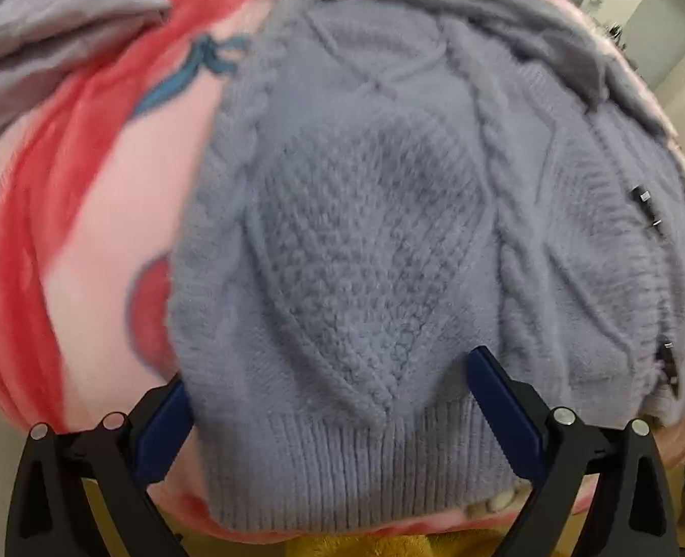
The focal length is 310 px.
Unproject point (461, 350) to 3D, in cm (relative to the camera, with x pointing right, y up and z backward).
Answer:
(4.4, -2.7, -10.9)

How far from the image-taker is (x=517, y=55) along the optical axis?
180 millimetres

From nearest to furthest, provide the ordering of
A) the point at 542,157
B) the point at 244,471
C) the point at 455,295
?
the point at 244,471 < the point at 455,295 < the point at 542,157

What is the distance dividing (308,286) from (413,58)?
0.503 ft

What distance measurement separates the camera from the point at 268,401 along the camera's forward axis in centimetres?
10.0

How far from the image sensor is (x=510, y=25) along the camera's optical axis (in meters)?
0.190

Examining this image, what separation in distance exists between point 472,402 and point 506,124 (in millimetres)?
138

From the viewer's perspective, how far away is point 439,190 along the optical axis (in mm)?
118

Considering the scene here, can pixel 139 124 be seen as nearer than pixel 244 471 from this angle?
No

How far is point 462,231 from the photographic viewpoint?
116 mm

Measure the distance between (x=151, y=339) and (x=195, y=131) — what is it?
0.297 ft

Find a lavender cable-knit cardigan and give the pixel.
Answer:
(372,243)

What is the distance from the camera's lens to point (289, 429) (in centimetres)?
9.8

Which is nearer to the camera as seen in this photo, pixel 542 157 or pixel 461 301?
pixel 461 301

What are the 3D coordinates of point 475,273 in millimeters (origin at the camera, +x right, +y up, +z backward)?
(52, 2, -114)

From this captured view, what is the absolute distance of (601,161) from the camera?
0.141 meters

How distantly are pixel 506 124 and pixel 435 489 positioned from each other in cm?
17.4

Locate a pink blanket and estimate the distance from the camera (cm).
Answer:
[93,213], 9.8 cm

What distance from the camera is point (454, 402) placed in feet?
0.340
